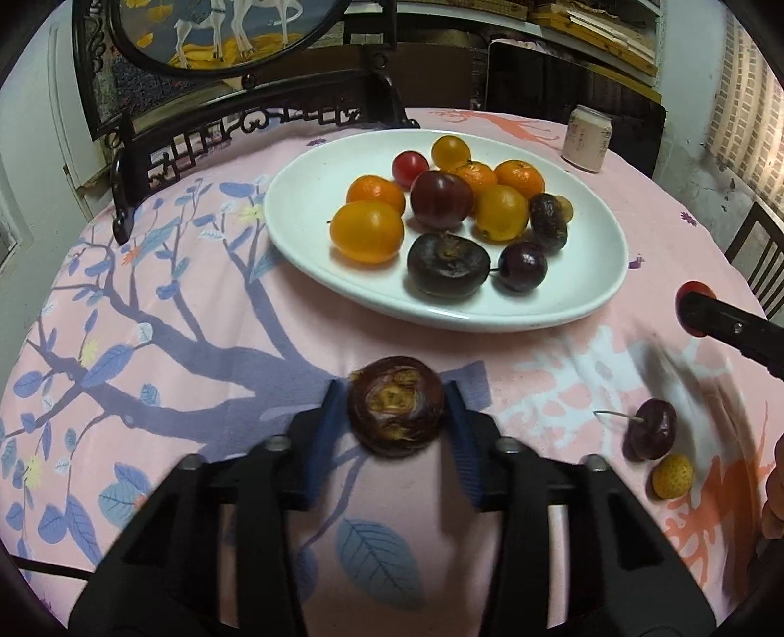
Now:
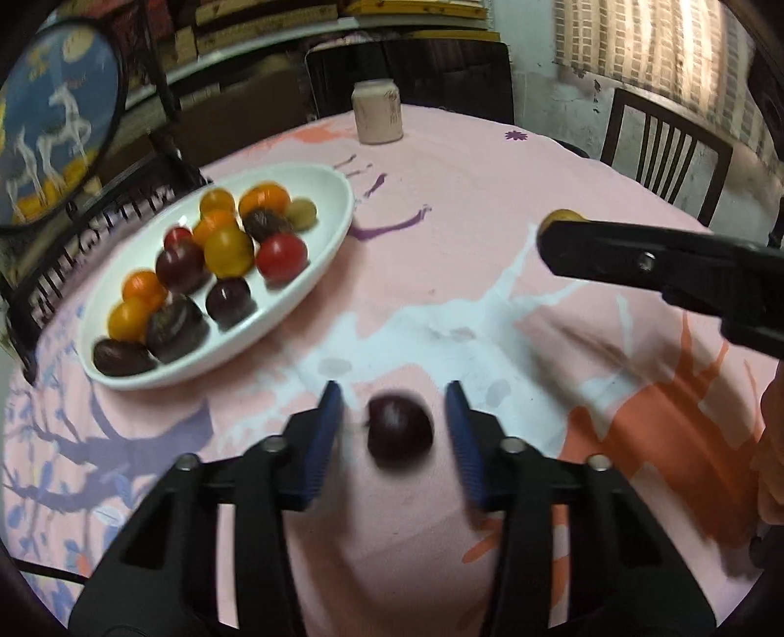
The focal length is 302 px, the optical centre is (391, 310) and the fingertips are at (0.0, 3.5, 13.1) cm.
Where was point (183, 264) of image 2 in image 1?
[458, 201]
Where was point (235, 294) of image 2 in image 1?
[541, 266]
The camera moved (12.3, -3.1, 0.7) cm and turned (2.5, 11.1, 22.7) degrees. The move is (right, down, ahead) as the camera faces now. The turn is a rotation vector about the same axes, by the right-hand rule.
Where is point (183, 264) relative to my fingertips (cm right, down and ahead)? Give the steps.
In image 1: (458, 201)
Lens distortion: too large to triangulate
Depth by eye ≈ 17.1 cm
Right of the camera ≈ -14.4 cm
Down from the camera ≈ -3.2 cm
Offset = (right, down, depth) - fingertips = (-14.4, -3.2, 17.1) - (0.0, 3.5, 13.1) = (-14.4, -6.7, 4.0) cm
Between the fingers? no
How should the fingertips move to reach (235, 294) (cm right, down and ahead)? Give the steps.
In image 1: (541, 266)
Lens distortion: too large to triangulate
Depth by eye ≈ 15.2 cm
Right of the camera ≈ -8.7 cm
Down from the camera ≈ -0.9 cm
Offset = (right, down, depth) - fingertips = (-8.7, -0.9, 15.2) - (0.0, 3.5, 13.1) = (-8.7, -4.4, 2.1) cm
Between the fingers? no
